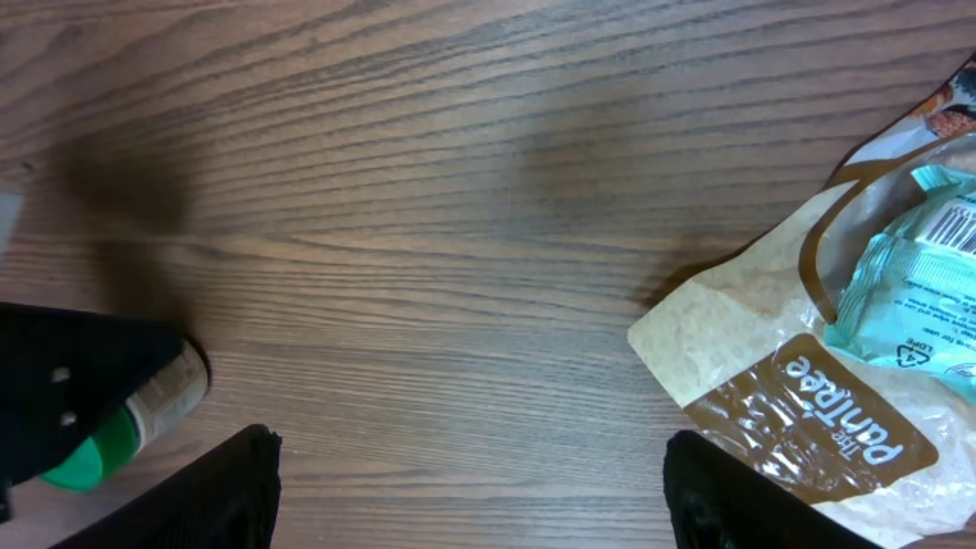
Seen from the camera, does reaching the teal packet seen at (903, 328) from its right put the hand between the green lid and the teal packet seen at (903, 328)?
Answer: No
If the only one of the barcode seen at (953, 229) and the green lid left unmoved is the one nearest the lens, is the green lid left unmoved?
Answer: No
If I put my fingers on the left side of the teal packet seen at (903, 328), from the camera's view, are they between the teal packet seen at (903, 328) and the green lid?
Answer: Yes
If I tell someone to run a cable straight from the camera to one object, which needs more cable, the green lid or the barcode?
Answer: The green lid
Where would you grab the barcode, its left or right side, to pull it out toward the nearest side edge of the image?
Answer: Right
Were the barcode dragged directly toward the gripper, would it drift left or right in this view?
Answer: Left
